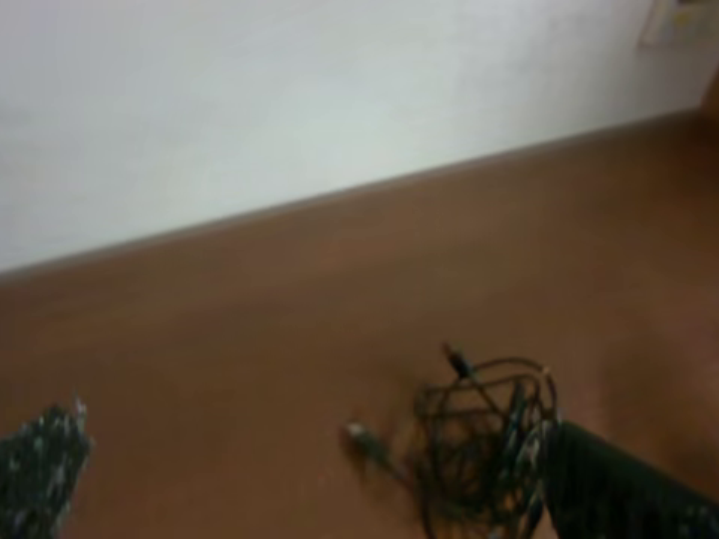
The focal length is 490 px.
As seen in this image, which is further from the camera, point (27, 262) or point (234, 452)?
point (27, 262)

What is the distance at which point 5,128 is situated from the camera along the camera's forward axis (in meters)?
0.438

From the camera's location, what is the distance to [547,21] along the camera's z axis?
0.673m

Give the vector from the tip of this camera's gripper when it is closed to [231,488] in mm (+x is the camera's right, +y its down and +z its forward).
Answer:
(-87, 130, 261)

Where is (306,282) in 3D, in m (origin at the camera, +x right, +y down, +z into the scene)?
(-0.060, 0.014, 0.537)

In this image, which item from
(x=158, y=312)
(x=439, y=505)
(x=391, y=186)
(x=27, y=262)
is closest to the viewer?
(x=439, y=505)

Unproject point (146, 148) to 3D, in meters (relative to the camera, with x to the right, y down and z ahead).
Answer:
(-0.234, -0.132, 0.515)

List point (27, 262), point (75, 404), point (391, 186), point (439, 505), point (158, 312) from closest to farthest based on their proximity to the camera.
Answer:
point (439, 505)
point (75, 404)
point (158, 312)
point (27, 262)
point (391, 186)

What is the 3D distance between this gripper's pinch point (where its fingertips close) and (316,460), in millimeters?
307

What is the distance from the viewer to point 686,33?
0.811 metres

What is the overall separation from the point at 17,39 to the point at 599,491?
1.731ft

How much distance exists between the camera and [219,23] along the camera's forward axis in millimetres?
477

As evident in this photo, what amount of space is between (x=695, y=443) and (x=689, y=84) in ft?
2.474

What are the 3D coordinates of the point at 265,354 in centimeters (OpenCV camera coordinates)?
(-8.9, 8.0, 45.5)

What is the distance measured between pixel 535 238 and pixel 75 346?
20.98 inches

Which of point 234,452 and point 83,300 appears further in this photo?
point 83,300

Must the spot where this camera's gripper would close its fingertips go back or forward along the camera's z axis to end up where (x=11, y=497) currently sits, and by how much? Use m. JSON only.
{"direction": "back", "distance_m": 0.026}

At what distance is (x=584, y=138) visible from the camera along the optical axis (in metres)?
0.851

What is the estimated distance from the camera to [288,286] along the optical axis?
0.528 m

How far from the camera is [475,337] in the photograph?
1.603 feet

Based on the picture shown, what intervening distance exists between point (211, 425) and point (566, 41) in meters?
0.692

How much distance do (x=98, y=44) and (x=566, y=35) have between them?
2.004ft

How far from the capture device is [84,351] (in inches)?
17.46

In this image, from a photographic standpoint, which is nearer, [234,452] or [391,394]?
[234,452]

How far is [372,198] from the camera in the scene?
0.675m

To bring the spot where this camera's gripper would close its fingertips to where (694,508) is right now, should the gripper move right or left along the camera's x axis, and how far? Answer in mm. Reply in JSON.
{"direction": "right", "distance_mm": 52}

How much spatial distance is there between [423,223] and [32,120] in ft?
1.472
